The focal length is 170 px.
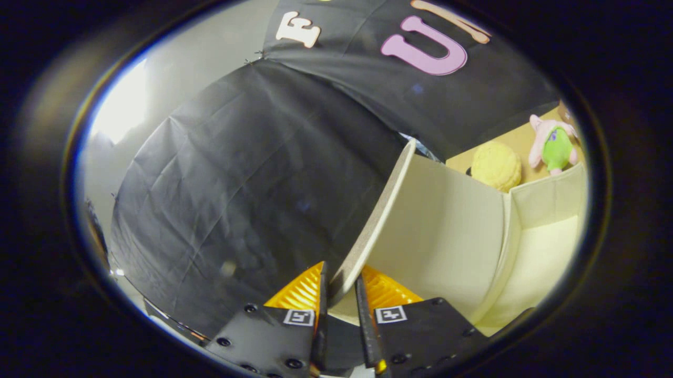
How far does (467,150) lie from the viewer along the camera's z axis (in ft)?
2.11

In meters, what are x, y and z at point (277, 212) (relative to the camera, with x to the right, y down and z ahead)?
(-0.218, 0.068, 0.566)

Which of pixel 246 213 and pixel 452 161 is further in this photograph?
pixel 452 161

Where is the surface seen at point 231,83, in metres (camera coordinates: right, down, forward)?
(-0.625, -0.736, 0.619)

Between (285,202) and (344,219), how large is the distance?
22.1cm

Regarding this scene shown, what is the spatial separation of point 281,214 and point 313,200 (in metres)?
0.13

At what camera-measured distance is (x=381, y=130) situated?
0.76 m

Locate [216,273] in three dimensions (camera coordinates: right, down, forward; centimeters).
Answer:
(-45.7, 33.0, 44.8)

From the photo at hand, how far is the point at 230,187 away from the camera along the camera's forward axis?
54.0 cm

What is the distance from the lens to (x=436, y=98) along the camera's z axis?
53.8 cm

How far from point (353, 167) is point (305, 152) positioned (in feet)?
0.65

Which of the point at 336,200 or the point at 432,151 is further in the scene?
the point at 432,151

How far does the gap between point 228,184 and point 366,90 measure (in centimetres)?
78.0

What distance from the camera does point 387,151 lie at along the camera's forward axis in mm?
734

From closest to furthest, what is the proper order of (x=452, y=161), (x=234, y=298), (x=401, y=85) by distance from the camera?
1. (x=234, y=298)
2. (x=401, y=85)
3. (x=452, y=161)

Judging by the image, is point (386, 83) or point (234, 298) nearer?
point (234, 298)

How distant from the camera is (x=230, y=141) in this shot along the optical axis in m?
0.57

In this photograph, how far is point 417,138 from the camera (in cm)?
77.6

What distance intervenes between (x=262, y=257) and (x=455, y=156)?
39.18 inches

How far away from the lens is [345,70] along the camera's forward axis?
63.6 cm

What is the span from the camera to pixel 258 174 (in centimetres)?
57.9

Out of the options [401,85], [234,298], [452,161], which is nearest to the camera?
[234,298]

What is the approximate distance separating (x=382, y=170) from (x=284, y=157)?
15.77 inches
